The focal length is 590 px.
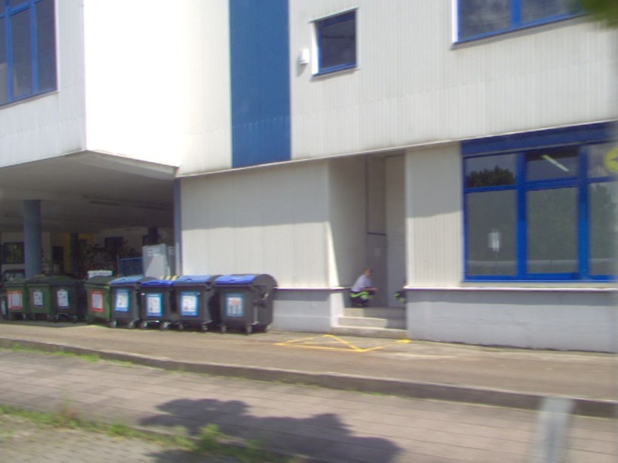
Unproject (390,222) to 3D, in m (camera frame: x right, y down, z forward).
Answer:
(2.34, -0.25, 16.74)

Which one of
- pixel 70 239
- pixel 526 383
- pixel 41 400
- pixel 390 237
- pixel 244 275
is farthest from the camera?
pixel 70 239

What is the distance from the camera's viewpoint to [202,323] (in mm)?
15253

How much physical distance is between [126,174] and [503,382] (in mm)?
14257

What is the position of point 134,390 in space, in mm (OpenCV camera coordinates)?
(-2063, 1826, 7037)

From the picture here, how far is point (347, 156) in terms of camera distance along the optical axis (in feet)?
45.2

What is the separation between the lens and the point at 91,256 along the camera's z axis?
43.4 metres

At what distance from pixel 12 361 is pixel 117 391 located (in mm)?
3481

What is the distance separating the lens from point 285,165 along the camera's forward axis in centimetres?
1526

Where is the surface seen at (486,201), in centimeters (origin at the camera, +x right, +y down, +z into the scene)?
(374, -59, 1217)

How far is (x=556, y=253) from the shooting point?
36.9ft

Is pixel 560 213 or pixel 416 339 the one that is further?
pixel 416 339

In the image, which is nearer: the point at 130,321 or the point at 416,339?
the point at 416,339

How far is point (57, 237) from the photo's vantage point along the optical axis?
44728mm

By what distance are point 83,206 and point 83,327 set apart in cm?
1177

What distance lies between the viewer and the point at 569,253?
11.1 meters

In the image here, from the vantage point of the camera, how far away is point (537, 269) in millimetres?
11485

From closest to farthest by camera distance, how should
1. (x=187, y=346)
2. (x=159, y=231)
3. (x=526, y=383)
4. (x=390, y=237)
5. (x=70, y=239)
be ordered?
(x=526, y=383)
(x=187, y=346)
(x=390, y=237)
(x=159, y=231)
(x=70, y=239)

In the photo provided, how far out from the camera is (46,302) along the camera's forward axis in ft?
64.1

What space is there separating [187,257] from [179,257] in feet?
1.42

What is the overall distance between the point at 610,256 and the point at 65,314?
15888 millimetres

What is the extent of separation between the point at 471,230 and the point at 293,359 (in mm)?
4825

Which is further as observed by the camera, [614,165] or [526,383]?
[614,165]
